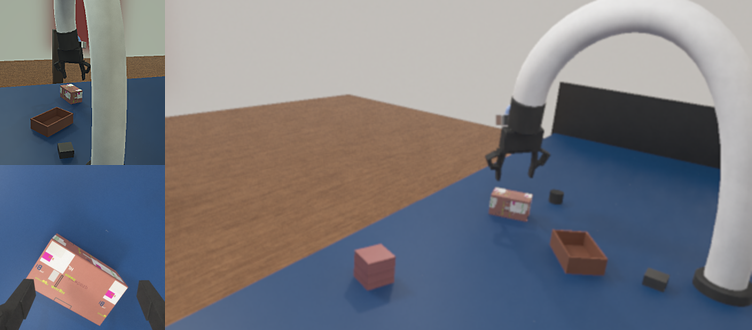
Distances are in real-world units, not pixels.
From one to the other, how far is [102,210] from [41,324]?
0.493ft

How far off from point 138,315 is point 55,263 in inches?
5.24

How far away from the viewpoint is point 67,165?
16.0cm

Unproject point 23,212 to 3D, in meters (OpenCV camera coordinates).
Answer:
(-0.060, -0.036, 0.167)

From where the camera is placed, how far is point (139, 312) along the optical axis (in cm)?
19.7

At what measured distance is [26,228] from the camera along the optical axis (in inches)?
6.71

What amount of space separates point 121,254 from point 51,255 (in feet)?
0.281

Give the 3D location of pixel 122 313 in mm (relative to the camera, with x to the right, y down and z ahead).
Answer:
(50, 81, 196)

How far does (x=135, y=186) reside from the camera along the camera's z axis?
16.7 cm

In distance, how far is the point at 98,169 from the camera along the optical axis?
0.163 metres

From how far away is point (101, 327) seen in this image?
7.81 inches

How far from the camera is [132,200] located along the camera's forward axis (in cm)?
17.0

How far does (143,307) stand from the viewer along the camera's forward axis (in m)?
0.094

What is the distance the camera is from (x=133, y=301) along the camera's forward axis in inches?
7.63

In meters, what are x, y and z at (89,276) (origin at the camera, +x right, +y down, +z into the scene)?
(0.006, 0.025, 0.138)

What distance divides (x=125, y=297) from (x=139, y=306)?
22 mm
